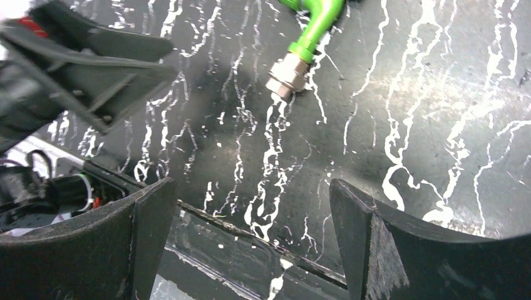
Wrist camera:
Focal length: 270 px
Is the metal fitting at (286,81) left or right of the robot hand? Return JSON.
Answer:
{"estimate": "right"}
